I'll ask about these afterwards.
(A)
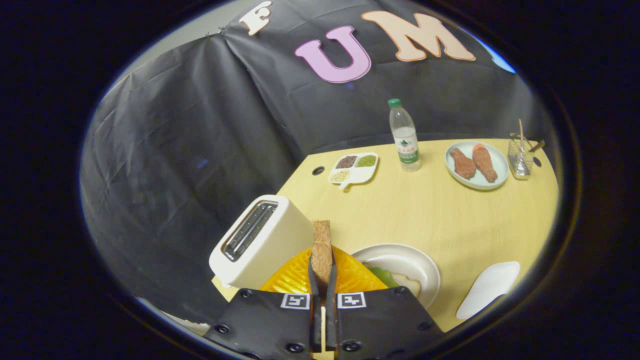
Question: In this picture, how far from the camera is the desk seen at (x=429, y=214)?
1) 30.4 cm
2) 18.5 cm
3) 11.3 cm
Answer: 1) 30.4 cm

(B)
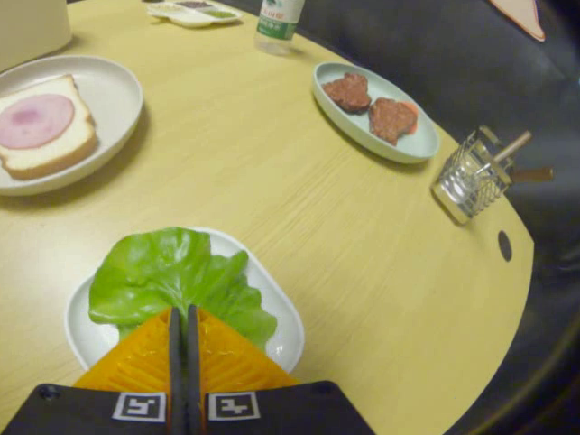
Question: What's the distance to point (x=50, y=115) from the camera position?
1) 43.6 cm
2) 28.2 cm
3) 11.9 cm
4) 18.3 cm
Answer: 4) 18.3 cm

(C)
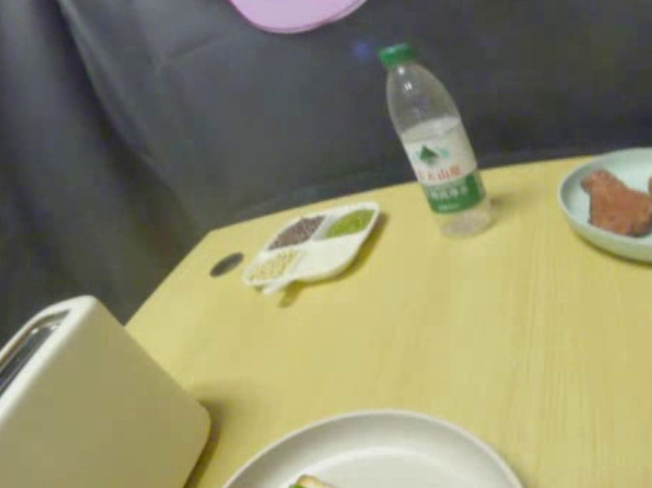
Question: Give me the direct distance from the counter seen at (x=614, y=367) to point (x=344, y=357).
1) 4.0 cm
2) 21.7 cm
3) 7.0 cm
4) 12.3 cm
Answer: 2) 21.7 cm

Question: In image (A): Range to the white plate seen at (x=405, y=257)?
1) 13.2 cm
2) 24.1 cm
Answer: 2) 24.1 cm

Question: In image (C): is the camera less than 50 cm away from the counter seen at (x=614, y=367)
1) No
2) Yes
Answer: 2) Yes

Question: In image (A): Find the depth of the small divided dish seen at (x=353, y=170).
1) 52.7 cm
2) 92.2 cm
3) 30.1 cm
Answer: 1) 52.7 cm

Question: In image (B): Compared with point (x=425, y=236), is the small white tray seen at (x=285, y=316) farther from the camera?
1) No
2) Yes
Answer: 1) No

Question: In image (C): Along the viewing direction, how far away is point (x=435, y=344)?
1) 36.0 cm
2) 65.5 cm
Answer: 1) 36.0 cm

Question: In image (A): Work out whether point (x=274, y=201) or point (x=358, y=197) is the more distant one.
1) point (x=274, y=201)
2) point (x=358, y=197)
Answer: 2) point (x=358, y=197)

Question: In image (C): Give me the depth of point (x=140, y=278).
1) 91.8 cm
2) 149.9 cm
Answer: 1) 91.8 cm

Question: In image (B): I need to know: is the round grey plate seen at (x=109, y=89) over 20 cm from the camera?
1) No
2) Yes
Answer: 2) Yes

